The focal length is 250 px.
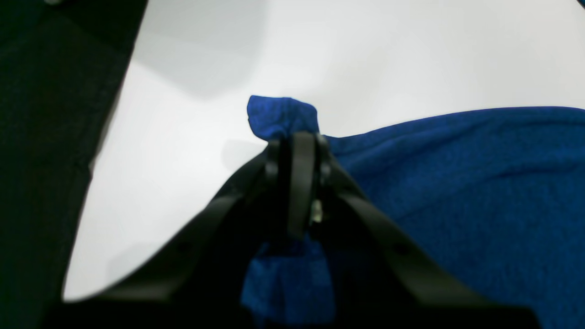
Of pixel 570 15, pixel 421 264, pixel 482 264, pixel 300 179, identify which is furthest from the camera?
pixel 570 15

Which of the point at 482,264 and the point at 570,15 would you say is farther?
the point at 570,15

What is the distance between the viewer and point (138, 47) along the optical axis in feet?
0.595

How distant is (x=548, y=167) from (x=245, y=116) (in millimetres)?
206

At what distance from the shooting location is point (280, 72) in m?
0.182

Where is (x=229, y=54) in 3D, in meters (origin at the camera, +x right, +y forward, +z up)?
(-0.051, 0.184, 0.083)

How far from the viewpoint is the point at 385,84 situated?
7.20 inches

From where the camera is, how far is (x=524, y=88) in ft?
0.612

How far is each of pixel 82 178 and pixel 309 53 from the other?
177 mm

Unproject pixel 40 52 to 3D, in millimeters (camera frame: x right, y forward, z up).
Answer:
(-183, 172, 82)

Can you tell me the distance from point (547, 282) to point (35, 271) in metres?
0.320

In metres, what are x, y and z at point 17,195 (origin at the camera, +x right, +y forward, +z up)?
(-0.180, 0.156, -0.018)

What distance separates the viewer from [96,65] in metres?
0.174

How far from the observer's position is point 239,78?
18.0cm

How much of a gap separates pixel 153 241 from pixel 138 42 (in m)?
0.145

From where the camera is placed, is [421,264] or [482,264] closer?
[421,264]

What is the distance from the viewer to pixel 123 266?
0.492 ft

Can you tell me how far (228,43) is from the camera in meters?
0.186

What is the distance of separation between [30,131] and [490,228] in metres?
0.306

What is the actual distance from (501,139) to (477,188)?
0.040 meters

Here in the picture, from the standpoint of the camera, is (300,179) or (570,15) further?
(570,15)

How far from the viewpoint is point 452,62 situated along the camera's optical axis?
18.9cm

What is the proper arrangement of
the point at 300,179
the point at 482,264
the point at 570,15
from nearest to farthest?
the point at 300,179, the point at 482,264, the point at 570,15
